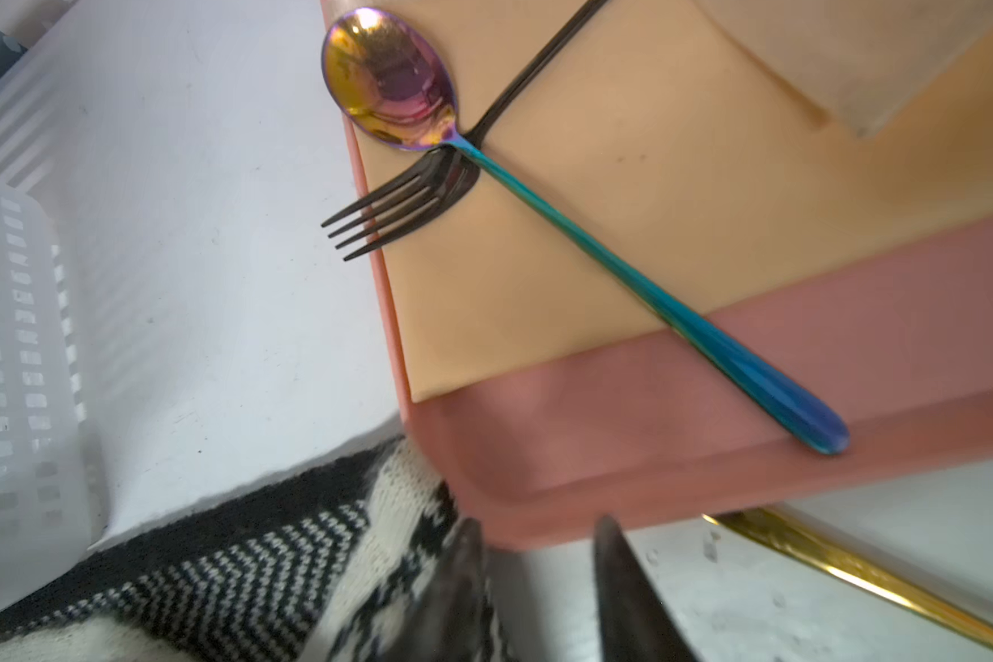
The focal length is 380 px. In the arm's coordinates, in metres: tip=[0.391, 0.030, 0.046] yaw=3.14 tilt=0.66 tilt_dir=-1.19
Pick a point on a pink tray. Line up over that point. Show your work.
Pink tray: at (634, 471)
Where the gripper would land: (558, 500)
Offset right in the image ≈ 0.024 m
Offset up in the image ≈ 0.010 m
Image right, in the arm's axes = (cos(yaw), sin(yaw)) = (cos(3.14), sin(3.14)) = (-1.000, 0.002)
Image up, in the arm's axes = (-sin(yaw), cos(yaw)) = (-0.002, -1.000)
Move = offset right · image right + offset up · image up = 0.024 · (-1.000, 0.002) + 0.010 · (-0.002, -1.000) = (-0.024, -0.010) m
Goal = tip + move = (0.391, 0.030) + (-0.024, -0.010) = (0.367, 0.020) m
Length of the move = √((-0.024)² + (-0.010)²) = 0.026 m
Lined up to begin with (within 0.02 m)? 0.026 ≥ 0.02, so no
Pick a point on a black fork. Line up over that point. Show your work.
Black fork: at (399, 206)
Where the gripper would land: (558, 500)
Offset right in the image ≈ -0.060 m
Offset up in the image ≈ 0.097 m
Image right, in the arm's axes = (cos(yaw), sin(yaw)) = (cos(3.14), sin(3.14)) = (-1.000, 0.002)
Image up, in the arm's axes = (-sin(yaw), cos(yaw)) = (-0.002, -1.000)
Move = offset right · image right + offset up · image up = -0.060 · (-1.000, 0.002) + 0.097 · (-0.002, -1.000) = (0.060, -0.097) m
Goal = tip + move = (0.391, 0.030) + (0.060, -0.097) = (0.451, -0.067) m
Length of the move = √(0.060² + (-0.097)²) = 0.114 m
Lined up to begin with (within 0.02 m)? 0.114 ≥ 0.02, so no
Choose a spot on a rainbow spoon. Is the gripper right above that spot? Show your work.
Rainbow spoon: at (392, 82)
Where the gripper would land: (558, 500)
Offset right in the image ≈ -0.057 m
Offset up in the image ≈ 0.136 m
Image right, in the arm's axes = (cos(yaw), sin(yaw)) = (cos(3.14), sin(3.14)) = (-1.000, 0.002)
Image up, in the arm's axes = (-sin(yaw), cos(yaw)) = (-0.002, -1.000)
Move = offset right · image right + offset up · image up = -0.057 · (-1.000, 0.002) + 0.136 · (-0.002, -1.000) = (0.057, -0.136) m
Goal = tip + move = (0.391, 0.030) + (0.057, -0.136) = (0.448, -0.106) m
Length of the move = √(0.057² + (-0.136)²) = 0.147 m
Lined up (within 0.02 m)? 0.147 ≥ 0.02, so no
